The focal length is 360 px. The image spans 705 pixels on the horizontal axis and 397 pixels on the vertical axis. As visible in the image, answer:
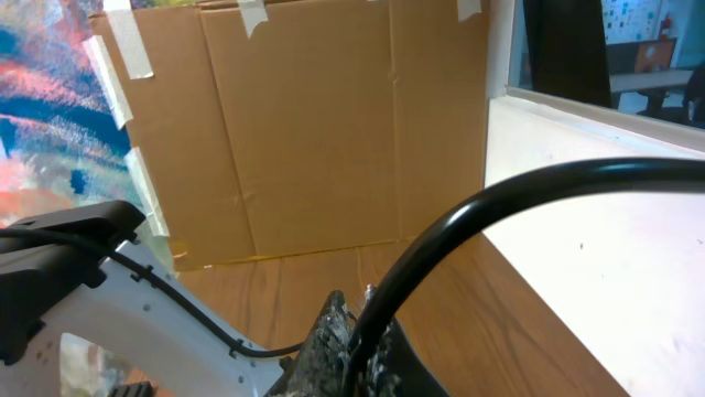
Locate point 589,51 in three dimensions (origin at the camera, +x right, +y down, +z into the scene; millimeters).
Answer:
(393, -238, 579)

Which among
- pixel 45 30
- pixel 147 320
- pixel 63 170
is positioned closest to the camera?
pixel 147 320

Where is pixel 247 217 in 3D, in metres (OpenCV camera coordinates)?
(-0.258, 0.053, 0.903)

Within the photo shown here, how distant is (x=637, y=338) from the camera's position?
0.49 meters

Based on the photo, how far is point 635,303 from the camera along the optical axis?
49.2 centimetres

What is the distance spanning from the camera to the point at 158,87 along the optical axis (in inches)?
29.96

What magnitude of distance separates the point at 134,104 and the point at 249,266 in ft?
1.50

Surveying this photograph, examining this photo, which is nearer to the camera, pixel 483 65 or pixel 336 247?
pixel 483 65

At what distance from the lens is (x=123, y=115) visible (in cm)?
77.8

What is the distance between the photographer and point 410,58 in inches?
30.33

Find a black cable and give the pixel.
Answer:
(496,199)

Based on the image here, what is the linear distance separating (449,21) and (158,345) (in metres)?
0.77

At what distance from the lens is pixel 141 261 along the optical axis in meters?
0.24

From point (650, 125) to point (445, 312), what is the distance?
0.45m

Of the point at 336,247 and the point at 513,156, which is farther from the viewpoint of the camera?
the point at 336,247

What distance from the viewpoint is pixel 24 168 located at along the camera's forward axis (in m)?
0.81

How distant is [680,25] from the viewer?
0.44 meters

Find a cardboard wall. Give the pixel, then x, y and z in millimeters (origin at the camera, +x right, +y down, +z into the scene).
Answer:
(332, 132), at (-40, -148, 827)

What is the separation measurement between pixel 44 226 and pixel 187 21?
0.63m
